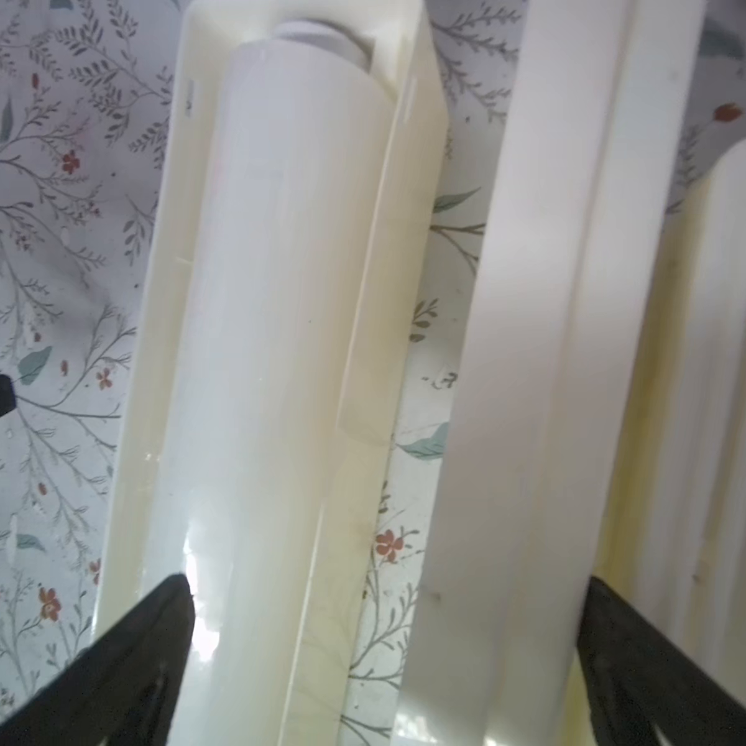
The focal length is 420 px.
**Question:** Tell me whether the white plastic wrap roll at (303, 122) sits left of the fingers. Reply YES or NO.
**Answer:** YES.

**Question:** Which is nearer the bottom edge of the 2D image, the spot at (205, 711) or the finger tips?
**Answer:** The spot at (205, 711).

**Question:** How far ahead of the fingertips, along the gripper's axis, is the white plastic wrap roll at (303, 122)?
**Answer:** 0.087 m.

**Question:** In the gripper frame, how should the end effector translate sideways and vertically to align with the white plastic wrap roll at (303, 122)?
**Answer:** 0.026 m to the left and 0.093 m up.

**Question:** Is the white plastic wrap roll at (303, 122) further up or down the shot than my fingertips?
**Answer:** Up.

